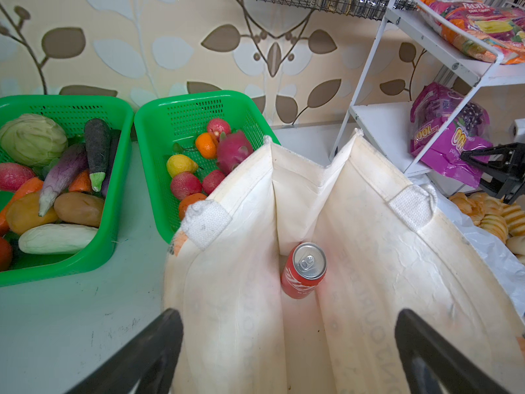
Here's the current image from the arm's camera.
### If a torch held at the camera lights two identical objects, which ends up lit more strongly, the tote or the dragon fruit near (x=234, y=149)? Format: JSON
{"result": "the tote"}

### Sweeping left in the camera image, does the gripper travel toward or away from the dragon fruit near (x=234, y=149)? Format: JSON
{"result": "toward"}

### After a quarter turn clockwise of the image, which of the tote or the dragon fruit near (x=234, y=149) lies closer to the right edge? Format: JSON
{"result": "the dragon fruit"}

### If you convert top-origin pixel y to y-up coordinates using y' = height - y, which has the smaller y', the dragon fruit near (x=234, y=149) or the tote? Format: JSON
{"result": "the tote"}

